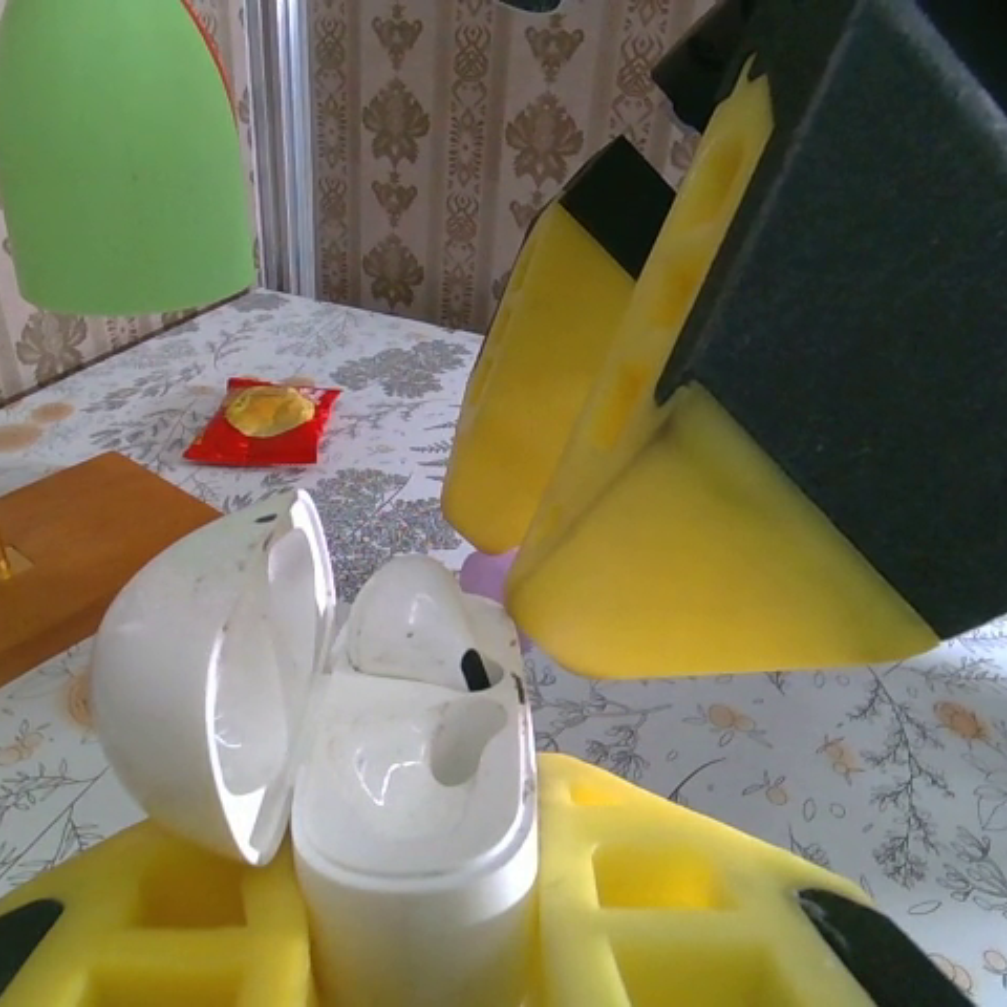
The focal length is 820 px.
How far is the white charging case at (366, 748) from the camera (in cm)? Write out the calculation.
Real span ≈ 3.5 cm
Opposite edges: (103, 748), (531, 748)
Span in pixels = 531 − 103 = 428 px
Distance = focal length × real span / span in pixels = 820 × 3.5 / 428 = 6.7 cm
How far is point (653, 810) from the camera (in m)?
0.073
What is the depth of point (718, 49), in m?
0.113
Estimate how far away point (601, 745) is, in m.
0.344
